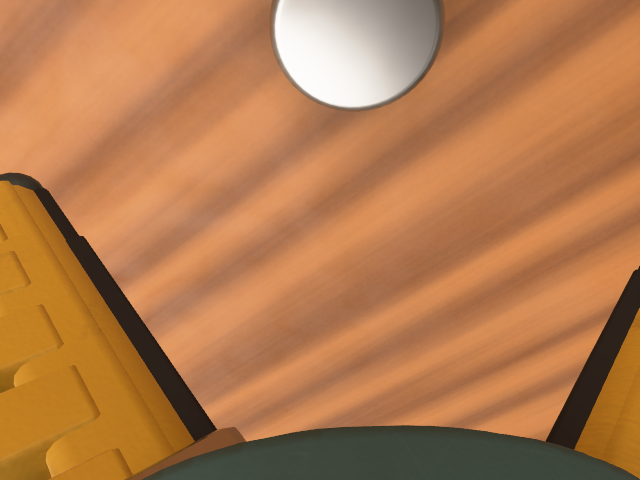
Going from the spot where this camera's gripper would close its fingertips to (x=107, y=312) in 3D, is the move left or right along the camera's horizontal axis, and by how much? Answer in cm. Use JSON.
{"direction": "left", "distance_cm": 3.5}

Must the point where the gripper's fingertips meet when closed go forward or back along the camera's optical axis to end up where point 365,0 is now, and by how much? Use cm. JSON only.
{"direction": "forward", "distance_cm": 7.2}

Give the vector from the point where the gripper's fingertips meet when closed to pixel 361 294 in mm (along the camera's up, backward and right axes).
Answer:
(-27, -216, 17)

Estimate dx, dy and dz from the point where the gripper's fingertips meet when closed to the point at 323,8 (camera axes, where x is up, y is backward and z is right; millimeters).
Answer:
(80, -74, -5)

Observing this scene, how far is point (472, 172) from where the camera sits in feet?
0.94

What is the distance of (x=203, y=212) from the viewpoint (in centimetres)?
30.1

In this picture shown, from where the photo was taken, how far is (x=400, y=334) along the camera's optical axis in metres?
0.35

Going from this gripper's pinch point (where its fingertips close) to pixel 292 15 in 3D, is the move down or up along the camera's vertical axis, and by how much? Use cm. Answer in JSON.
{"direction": "up", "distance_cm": 7.8}

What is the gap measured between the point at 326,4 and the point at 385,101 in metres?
0.04

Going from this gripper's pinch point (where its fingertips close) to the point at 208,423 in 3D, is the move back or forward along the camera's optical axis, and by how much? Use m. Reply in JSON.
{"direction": "back", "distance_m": 0.050}

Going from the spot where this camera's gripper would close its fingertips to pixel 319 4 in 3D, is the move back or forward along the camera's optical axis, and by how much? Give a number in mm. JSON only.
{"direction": "forward", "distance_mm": 73}

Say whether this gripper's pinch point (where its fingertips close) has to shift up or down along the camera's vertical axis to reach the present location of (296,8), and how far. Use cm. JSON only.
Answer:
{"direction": "up", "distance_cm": 8.0}

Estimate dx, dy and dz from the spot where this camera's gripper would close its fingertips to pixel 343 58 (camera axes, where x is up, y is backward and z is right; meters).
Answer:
(0.066, -0.084, 0.002)

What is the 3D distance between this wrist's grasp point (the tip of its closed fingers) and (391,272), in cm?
21.0

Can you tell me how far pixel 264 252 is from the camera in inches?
12.45

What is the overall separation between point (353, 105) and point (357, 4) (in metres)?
0.04

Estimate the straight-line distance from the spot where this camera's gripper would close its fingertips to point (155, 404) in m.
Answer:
0.06

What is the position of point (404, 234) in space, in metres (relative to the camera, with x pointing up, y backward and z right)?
(0.003, -0.309, 0.045)

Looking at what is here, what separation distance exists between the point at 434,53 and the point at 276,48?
2.14 inches

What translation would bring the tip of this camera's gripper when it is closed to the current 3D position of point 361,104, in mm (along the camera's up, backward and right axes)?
(53, -94, 9)
